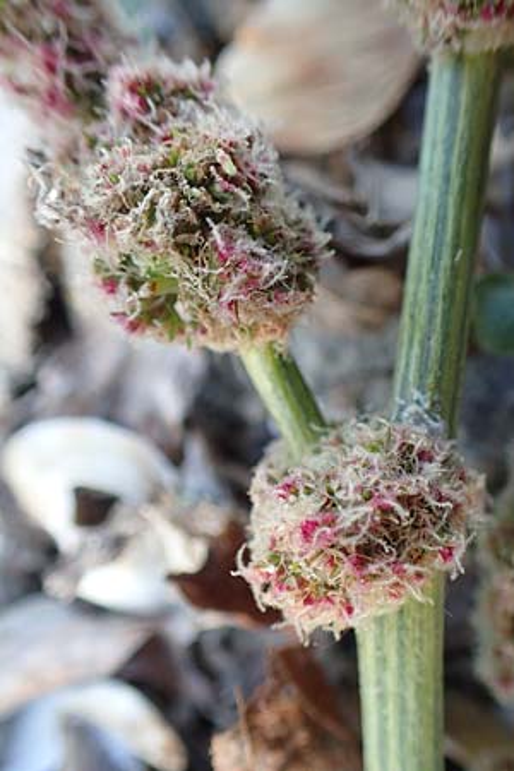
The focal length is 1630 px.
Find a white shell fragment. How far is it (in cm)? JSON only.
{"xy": [144, 569], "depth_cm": 15.1}
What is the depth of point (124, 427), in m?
0.159
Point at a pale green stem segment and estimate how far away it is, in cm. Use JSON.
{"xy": [285, 396], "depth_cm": 11.9}
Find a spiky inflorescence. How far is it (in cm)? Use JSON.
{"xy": [187, 216], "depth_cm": 10.7}
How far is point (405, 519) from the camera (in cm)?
10.8
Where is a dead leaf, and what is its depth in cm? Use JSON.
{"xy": [223, 581], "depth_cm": 13.8}
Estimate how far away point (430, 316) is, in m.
0.120
